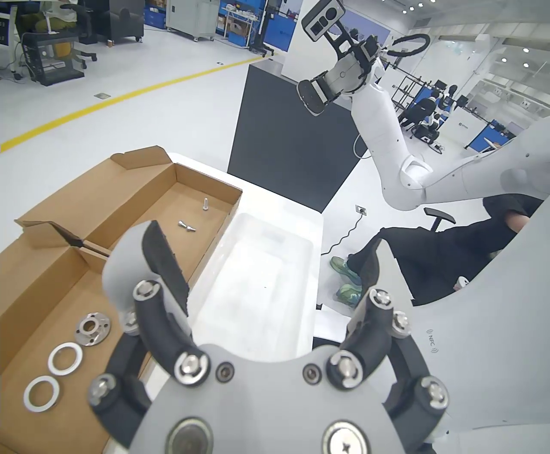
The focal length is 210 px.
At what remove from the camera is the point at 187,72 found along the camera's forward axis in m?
3.197

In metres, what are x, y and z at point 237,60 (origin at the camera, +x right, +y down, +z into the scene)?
(-0.696, -3.873, 4.543)

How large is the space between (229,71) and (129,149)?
10.943 feet

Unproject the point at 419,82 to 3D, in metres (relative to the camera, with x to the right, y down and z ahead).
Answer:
(3.690, -3.604, 4.697)

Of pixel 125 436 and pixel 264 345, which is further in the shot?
pixel 264 345

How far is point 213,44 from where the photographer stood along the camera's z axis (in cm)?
487.2

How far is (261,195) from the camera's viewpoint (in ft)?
2.307

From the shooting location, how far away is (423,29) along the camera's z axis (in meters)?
4.847

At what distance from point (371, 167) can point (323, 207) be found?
2.075 metres

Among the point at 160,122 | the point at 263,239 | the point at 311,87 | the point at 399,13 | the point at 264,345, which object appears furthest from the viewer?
the point at 399,13

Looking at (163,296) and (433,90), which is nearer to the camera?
(163,296)

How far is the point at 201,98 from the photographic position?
275.1 cm

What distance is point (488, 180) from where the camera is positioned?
0.368 meters

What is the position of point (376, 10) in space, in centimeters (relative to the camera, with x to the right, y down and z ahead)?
(294.7, -597.0, 502.0)

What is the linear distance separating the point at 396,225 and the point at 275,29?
6.618 m

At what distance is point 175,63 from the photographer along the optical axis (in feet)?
10.747

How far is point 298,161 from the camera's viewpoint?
126.8 centimetres

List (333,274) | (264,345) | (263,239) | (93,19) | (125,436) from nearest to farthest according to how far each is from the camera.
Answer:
1. (125,436)
2. (264,345)
3. (263,239)
4. (333,274)
5. (93,19)

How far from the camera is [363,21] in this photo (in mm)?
5181

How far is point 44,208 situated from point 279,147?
1.085 m

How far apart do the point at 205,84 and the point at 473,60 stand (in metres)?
6.415

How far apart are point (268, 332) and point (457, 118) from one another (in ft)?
23.721

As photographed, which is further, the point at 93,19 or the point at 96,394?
the point at 93,19
